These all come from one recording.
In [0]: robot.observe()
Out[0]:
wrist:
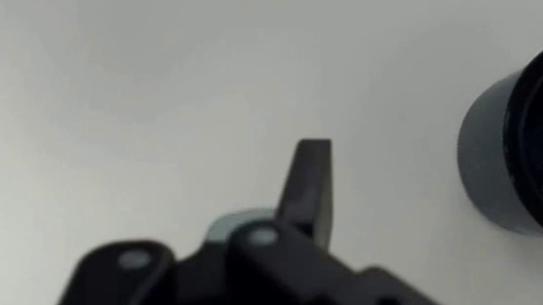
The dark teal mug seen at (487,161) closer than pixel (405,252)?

Yes.

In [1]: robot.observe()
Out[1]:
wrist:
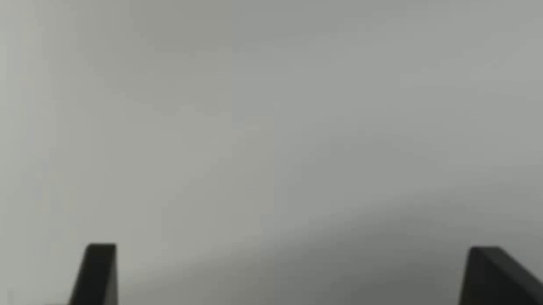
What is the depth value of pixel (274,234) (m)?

0.319 m.

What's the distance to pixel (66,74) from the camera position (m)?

0.289 m.

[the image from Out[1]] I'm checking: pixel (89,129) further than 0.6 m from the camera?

No.

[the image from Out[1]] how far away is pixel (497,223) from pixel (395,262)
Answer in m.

0.058 m.

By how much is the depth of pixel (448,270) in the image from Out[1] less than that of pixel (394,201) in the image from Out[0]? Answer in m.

0.054 m.

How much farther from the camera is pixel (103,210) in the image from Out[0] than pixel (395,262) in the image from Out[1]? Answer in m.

0.057 m.

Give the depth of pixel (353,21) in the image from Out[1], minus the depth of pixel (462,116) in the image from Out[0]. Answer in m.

-0.077 m.

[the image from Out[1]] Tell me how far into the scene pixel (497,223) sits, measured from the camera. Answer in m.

0.354 m.

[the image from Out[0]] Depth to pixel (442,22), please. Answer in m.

0.410 m.

